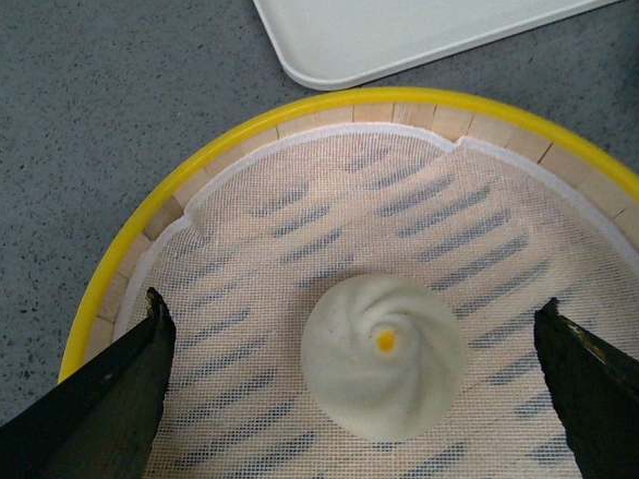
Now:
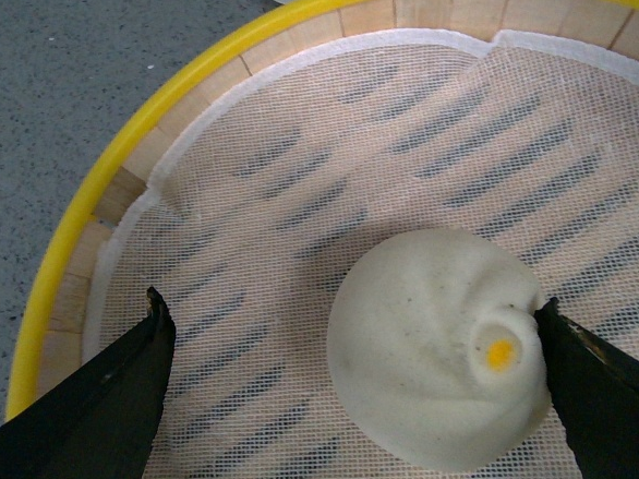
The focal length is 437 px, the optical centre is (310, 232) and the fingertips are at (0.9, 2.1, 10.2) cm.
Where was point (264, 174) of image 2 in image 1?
[274, 215]
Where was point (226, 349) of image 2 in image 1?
[229, 351]
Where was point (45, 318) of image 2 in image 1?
[97, 305]
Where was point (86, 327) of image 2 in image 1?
[118, 319]
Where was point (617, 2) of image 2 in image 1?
[543, 136]
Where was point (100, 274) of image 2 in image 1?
[136, 277]
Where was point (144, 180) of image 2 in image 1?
[183, 207]
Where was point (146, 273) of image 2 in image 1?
[168, 282]
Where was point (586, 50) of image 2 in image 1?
[518, 159]
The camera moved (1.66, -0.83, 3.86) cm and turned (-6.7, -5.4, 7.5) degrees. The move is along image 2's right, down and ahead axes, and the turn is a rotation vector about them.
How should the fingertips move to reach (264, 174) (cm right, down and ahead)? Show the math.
In image 1: (274, 215)
Lens distortion: small
With the camera's turn undone = (274, 215) rotated by (6.7, 5.4, -7.5) degrees = (310, 166)
Shift in x = 310 − 264 = 46 px
Pixels from centre = 310 − 310 = 0 px
Depth = (focal length × move right − pixels from centre × move ahead) ÷ shift = (437 × 1.66 − 0 × 3.86) ÷ 46 = (725.42 − 0) ÷ 46 = 725.42 ÷ 46 = 15.8 cm
Right of the camera = (x − centre x) × depth ÷ focal length = (264 − 310) × 15.8 ÷ 437 = -1.7 cm
Down from the camera = (y − centre y) × depth ÷ focal length = (174 − 232) × 15.8 ÷ 437 = -2.1 cm
From the fingertips = (right, down, depth) − fingertips = (-1.7, -2.1, 15.8) − (0.9, 2.1, 10.2) = (-2.6, -4.2, 5.6) cm
Between the fingers? no
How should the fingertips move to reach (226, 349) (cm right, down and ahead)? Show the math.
In image 1: (229, 351)
Lens distortion: small
With the camera's turn undone = (229, 351) rotated by (6.7, 5.4, -7.5) degrees = (285, 303)
Shift in x = 285 − 226 = 59 px
Pixels from centre = 285 − 310 = -25 px
Depth = (focal length × move right − pixels from centre × move ahead) ÷ shift = (437 × 1.66 − (-25) × 3.86) ÷ 59 = (725.42 − (-96.5)) ÷ 59 = 821.92 ÷ 59 = 13.9 cm
Right of the camera = (x − centre x) × depth ÷ focal length = (226 − 310) × 13.9 ÷ 437 = -2.7 cm
Down from the camera = (y − centre y) × depth ÷ focal length = (349 − 232) × 13.9 ÷ 437 = 3.7 cm
From the fingertips = (right, down, depth) − fingertips = (-2.7, 3.7, 13.9) − (0.9, 2.1, 10.2) = (-3.6, 1.6, 3.7) cm
Between the fingers? no
